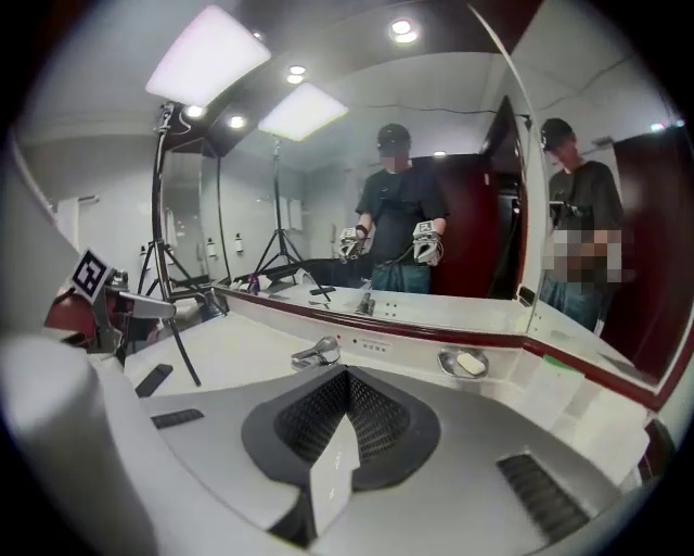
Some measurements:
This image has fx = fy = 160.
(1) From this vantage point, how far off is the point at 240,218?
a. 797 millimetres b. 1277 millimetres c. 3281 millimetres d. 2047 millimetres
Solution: b
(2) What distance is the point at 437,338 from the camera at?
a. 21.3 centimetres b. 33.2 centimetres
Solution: b
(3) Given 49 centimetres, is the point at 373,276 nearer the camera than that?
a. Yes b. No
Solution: b
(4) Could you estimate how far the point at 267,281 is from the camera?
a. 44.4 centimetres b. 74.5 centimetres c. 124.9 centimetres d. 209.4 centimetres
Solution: c
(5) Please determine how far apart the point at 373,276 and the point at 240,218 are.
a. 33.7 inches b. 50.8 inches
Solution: b
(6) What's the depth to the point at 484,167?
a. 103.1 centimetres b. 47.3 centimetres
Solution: a
